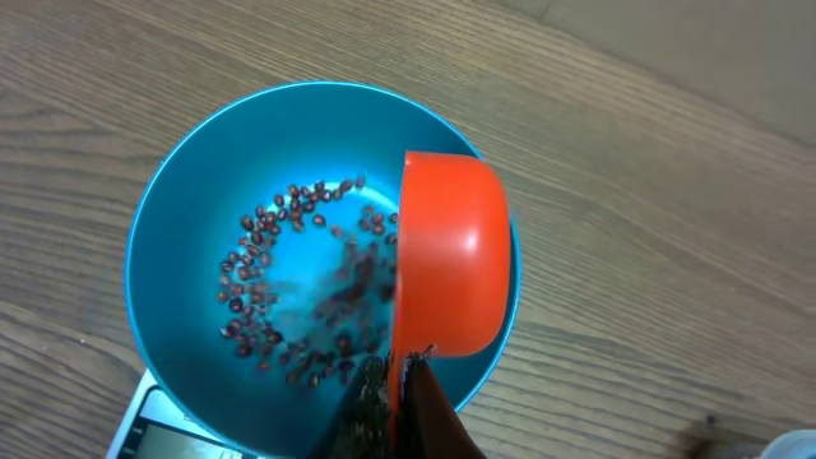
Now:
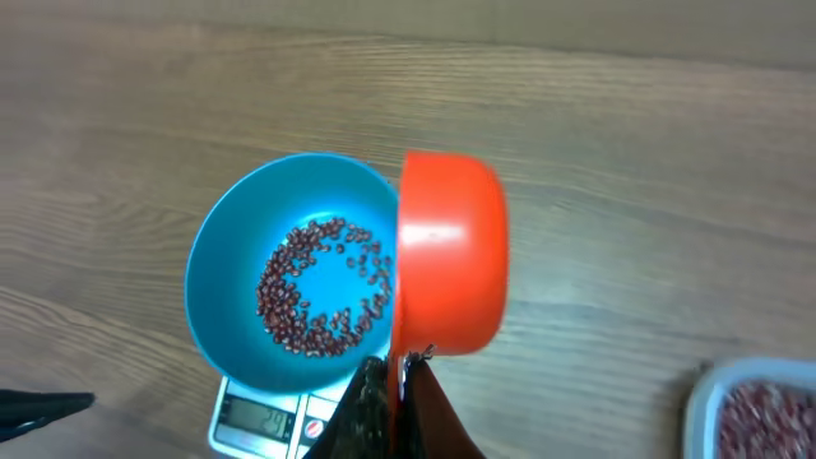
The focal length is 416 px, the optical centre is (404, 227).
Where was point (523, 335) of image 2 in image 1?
[545, 368]
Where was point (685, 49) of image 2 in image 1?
[716, 91]
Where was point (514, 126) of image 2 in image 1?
[555, 123]
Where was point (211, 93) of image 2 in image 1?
out of view
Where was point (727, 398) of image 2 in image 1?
out of view
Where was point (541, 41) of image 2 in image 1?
[591, 36]
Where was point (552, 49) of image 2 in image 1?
[599, 49]
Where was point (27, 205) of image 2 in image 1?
out of view
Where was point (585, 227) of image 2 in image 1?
[617, 254]
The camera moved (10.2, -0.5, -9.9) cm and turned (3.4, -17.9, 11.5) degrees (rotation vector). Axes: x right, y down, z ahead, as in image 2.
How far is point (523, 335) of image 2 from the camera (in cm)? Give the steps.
In image 1: (545, 368)
Lens distortion: small
Corrected for the turn = (545, 368) rotated by (-3.4, 17.9, -11.5) degrees = (755, 374)
Parallax in x = 755 - 523 = 232 px
Pixels from centre = 755 - 404 = 351 px
Depth = (focal length × move right - pixels from centre × move ahead) / parallax = (416 × 10.2 - 351 × (-9.9)) / 232 = (4243.2 - (-3474.9)) / 232 = 7718.1 / 232 = 33.3 cm
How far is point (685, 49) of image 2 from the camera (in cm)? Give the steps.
In image 1: (716, 91)
Lens distortion: small
Corrected for the turn = (716, 91) rotated by (-3.4, 17.9, -11.5) degrees = (927, -19)
Parallax in x = 927 - 685 = 242 px
Pixels from centre = 927 - 404 = 523 px
Depth = (focal length × move right - pixels from centre × move ahead) / parallax = (416 × 10.2 - 523 × (-9.9)) / 242 = (4243.2 - (-5177.7)) / 242 = 9420.9 / 242 = 38.9 cm
